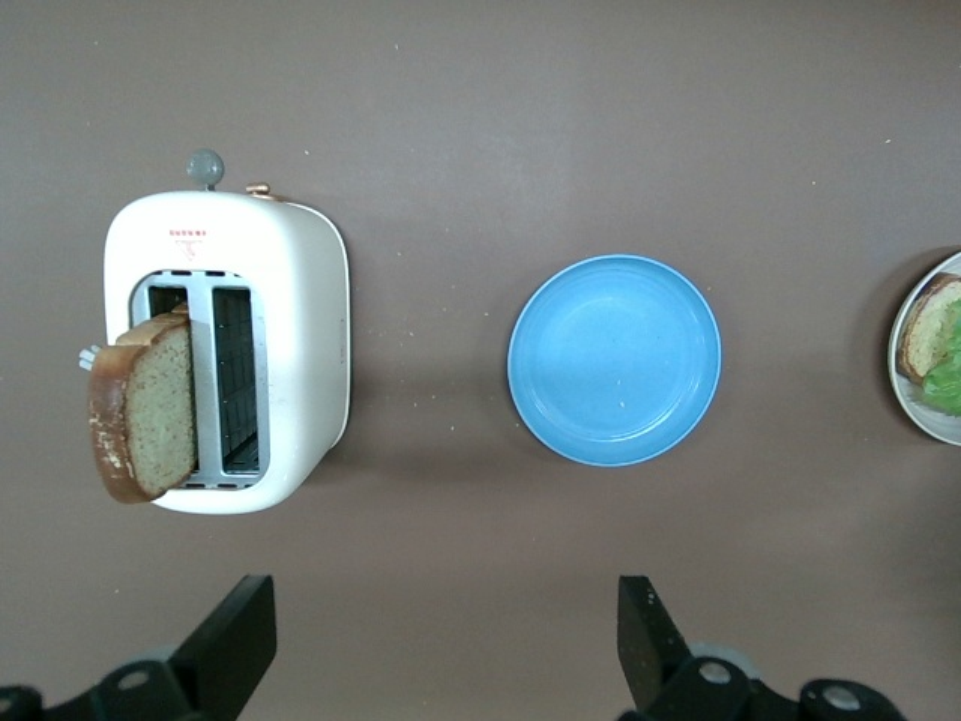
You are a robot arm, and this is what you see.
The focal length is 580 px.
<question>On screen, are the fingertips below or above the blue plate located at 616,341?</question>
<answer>Below</answer>
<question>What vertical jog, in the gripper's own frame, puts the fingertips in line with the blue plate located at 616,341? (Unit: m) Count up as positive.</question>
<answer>0.052</answer>
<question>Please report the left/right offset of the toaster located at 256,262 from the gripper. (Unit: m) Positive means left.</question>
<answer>0.139</answer>
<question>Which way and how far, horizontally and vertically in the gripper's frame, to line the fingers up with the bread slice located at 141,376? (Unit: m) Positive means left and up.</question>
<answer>0.187, 0.042</answer>
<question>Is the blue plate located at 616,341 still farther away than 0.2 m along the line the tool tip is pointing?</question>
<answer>Yep</answer>
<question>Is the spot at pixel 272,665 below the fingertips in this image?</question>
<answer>Yep</answer>
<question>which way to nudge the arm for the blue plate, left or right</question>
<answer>right</answer>
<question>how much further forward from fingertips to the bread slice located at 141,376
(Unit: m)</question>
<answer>0.172</answer>
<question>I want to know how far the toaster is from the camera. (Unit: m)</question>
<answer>0.377</answer>
